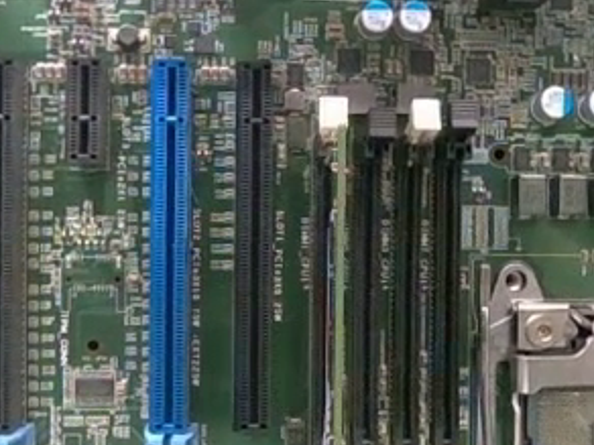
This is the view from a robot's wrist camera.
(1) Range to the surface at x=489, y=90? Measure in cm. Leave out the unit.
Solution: 21.0
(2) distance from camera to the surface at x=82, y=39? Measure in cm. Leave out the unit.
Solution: 20.4
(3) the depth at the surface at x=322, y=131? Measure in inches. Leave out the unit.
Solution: 7.5
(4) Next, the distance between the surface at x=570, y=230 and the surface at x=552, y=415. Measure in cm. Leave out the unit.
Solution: 4.8
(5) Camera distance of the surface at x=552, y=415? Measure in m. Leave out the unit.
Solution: 0.204
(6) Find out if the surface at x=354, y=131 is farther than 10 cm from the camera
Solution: yes
